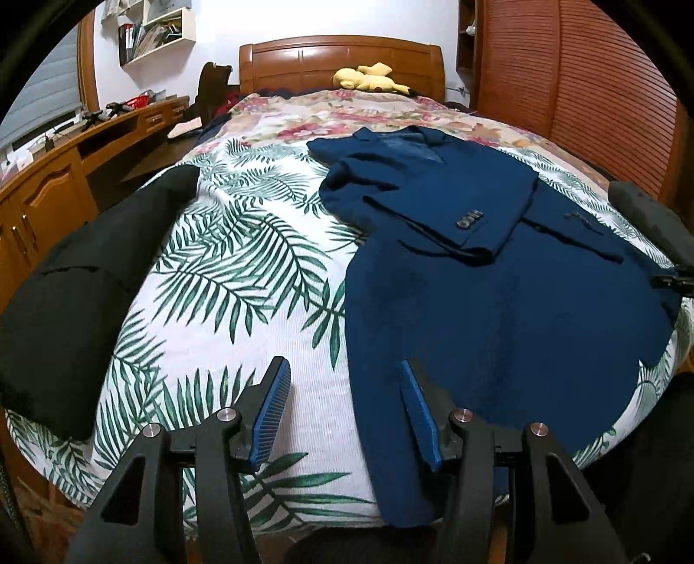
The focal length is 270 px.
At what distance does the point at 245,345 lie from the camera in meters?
0.148

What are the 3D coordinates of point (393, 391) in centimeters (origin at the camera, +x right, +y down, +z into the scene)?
(2.3, 4.8, 12.3)

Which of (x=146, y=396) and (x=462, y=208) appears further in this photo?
(x=462, y=208)

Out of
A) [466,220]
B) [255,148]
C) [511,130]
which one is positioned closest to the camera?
[466,220]

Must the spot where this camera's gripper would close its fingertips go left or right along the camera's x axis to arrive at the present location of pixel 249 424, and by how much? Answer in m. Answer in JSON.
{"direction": "left", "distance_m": 0.030}

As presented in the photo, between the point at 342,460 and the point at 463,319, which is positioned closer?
the point at 342,460

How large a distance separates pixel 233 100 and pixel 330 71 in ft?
2.210

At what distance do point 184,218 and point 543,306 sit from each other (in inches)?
14.35

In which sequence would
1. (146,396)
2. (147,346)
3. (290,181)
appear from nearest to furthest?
1. (146,396)
2. (147,346)
3. (290,181)

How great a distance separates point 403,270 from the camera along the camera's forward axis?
180 millimetres

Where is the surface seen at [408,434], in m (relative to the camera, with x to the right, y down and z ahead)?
(0.029, 0.064, 0.108)

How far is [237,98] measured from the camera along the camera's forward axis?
1176 mm

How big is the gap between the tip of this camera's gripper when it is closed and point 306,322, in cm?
4.1

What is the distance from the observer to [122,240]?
0.586 ft

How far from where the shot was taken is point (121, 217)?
0.193 meters

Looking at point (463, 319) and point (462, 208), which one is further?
point (462, 208)

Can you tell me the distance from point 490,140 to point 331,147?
24.06 inches

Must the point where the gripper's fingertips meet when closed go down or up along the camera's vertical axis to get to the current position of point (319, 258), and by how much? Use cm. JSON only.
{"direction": "up", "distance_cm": 6.1}

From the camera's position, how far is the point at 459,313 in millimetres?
158

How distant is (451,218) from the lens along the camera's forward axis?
0.779 feet

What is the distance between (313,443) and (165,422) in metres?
0.083

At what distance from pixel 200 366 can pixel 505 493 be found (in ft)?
0.575

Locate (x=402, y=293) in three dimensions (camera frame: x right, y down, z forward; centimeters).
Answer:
(3.6, 0.0, 16.7)

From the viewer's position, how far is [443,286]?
0.574 feet

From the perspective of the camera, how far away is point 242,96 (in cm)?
120.3

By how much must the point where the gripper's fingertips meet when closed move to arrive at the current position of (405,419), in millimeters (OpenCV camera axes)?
(28, 24, -17)

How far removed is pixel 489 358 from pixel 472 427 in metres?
0.080
